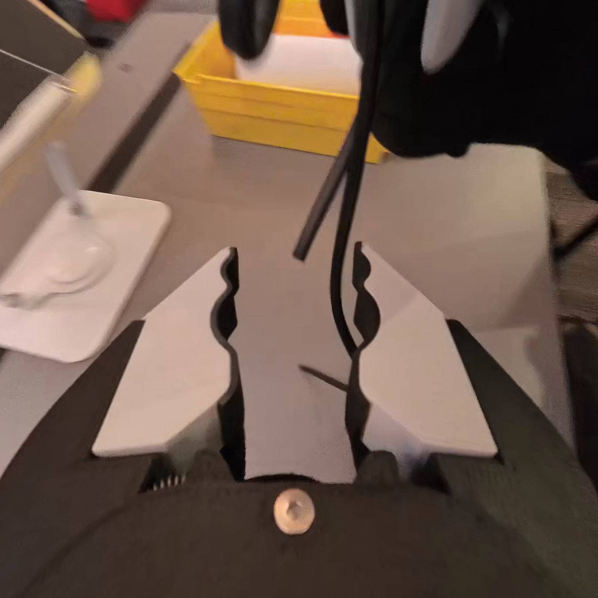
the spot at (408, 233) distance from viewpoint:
400 mm
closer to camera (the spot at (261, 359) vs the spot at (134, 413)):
The spot at (134, 413)
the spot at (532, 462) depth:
61 mm
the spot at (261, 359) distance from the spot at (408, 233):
231 mm
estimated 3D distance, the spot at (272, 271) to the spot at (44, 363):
268 mm
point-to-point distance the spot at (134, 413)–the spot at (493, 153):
532 mm
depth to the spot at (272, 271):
392 mm
